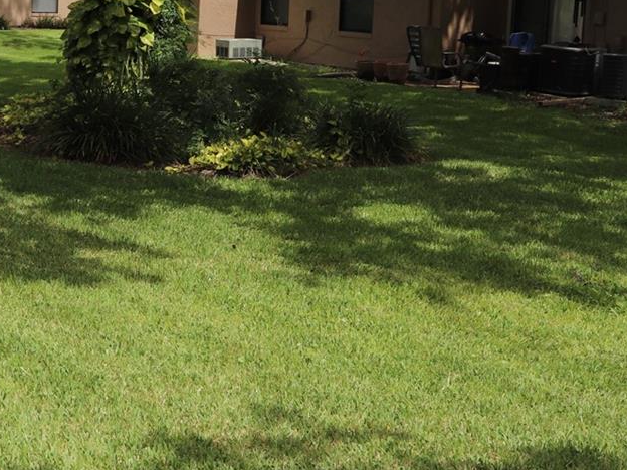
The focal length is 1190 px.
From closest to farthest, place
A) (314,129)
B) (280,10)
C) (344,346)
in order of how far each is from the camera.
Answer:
(344,346) < (314,129) < (280,10)

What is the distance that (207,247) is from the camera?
8.84 m

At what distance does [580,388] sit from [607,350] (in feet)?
2.41

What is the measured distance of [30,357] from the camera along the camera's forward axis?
6.04m

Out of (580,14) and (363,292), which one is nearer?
(363,292)

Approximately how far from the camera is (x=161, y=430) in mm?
5188

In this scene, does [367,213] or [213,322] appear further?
[367,213]

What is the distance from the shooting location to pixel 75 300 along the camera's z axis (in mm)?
7163

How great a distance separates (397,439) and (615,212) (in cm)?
627

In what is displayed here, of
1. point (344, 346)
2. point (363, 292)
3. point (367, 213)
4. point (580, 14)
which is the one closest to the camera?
point (344, 346)

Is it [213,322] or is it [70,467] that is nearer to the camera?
[70,467]

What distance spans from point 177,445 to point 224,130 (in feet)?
26.3

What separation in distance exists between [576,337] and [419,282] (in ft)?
4.37

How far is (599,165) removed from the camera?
13.9m

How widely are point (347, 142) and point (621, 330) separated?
6134 millimetres

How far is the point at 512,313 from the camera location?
762 cm

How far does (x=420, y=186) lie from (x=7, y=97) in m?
8.89

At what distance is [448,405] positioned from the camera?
5871 mm

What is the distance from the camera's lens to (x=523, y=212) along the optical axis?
35.6 ft

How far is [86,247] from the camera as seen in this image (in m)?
8.56

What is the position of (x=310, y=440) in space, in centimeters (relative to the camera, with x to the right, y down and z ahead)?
(-2, 88, 522)

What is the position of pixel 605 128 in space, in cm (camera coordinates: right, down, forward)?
(407, -153, 1760)

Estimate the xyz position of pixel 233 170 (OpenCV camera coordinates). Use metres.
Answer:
(-0.80, -0.65, 11.97)
